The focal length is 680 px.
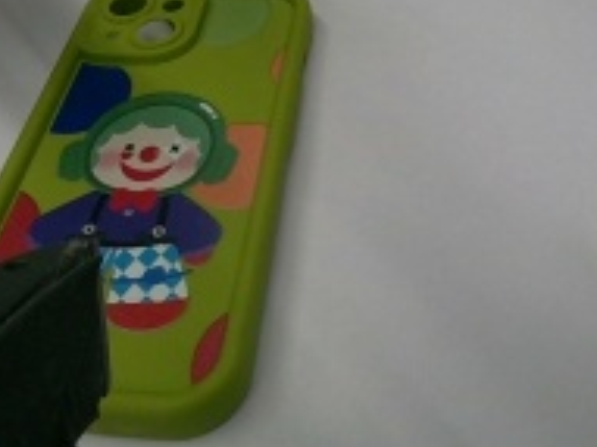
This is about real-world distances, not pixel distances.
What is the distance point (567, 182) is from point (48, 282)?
15.0cm

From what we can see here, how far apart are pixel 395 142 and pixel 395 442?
0.291 feet

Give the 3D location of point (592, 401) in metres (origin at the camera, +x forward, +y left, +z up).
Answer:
(0.147, -0.066, -0.040)

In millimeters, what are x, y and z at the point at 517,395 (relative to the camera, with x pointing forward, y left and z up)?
(150, -50, -39)

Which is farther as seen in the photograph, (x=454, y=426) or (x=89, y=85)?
(x=89, y=85)

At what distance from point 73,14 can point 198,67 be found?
0.072 m

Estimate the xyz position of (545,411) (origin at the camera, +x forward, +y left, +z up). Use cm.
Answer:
(14.7, -5.5, -4.2)

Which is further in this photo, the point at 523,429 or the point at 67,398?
the point at 523,429

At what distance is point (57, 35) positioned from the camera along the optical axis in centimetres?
24.7

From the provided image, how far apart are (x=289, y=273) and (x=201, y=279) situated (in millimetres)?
24

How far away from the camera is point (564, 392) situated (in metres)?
0.149

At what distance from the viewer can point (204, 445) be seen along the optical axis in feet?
0.505

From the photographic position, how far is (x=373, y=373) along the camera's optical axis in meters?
0.158

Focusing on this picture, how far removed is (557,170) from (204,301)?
10.3 cm

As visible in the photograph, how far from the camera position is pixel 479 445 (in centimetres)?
14.5

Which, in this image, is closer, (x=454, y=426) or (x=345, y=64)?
(x=454, y=426)

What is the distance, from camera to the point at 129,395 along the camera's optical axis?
150mm

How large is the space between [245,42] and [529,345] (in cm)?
12.6

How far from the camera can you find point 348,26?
23.2cm

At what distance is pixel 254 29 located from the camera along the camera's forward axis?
0.219m

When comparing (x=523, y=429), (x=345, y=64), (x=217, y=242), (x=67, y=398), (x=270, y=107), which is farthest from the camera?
(x=345, y=64)

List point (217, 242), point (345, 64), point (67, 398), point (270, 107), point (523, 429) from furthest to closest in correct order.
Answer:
point (345, 64)
point (270, 107)
point (217, 242)
point (523, 429)
point (67, 398)

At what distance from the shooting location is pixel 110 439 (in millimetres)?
157
